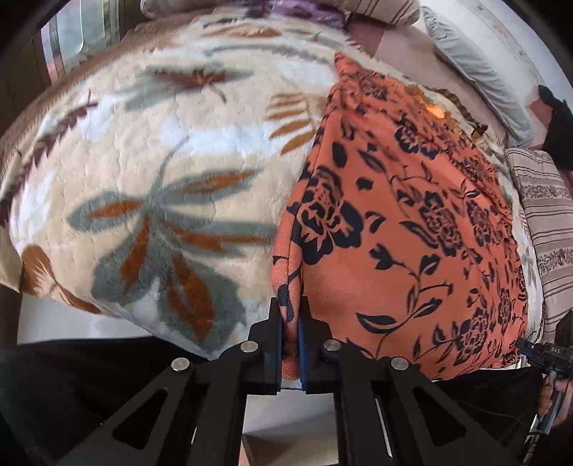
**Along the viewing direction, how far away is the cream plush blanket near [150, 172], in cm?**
About 12.7cm.

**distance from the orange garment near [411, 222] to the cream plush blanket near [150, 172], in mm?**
Roughly 207mm in a straight line.

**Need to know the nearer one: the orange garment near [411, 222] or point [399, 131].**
The orange garment near [411, 222] is nearer.

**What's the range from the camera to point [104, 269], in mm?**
About 107mm.

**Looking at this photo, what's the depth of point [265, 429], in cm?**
It's 42.7cm away.

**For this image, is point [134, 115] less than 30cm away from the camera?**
Yes

